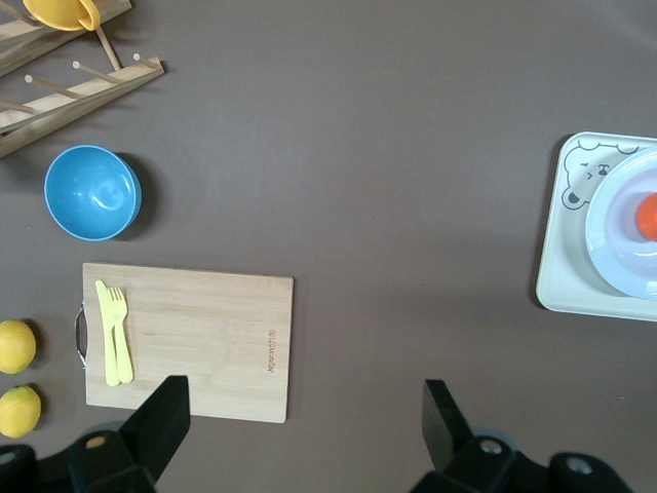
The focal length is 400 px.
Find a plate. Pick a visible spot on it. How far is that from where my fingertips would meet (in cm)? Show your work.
Where the fingertips would meet: pixel (306, 401), depth ≈ 16.4 cm
Plate: pixel (623, 256), depth ≈ 59.2 cm
Forward = object depth - fingertip depth = 59.2 - 16.4 = 42.8 cm
Right of the fingertips ≈ 44.9 cm
Down from the fingertips ≈ -5.4 cm
Straight-line distance = sqrt(forward^2 + right^2 + down^2) = sqrt(42.8^2 + 44.9^2 + (-5.4)^2) = 62.3 cm
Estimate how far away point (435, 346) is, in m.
0.625
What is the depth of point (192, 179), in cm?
60.5
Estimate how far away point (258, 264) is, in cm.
61.8
